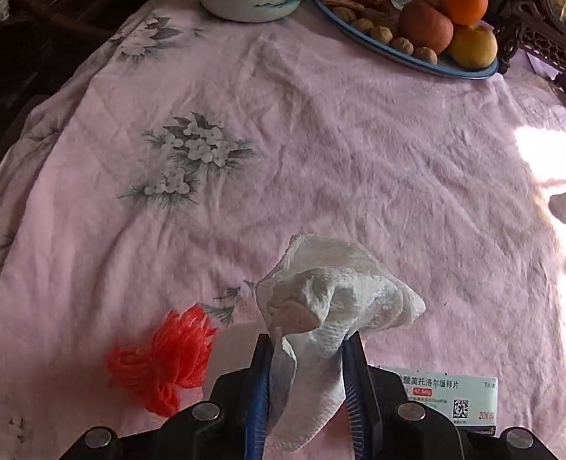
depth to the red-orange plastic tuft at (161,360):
0.172m
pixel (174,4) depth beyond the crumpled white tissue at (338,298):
0.289m
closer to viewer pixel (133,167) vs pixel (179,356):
pixel (179,356)
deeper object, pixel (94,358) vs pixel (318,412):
pixel (94,358)
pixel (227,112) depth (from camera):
0.314m
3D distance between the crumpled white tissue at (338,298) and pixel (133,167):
0.226m
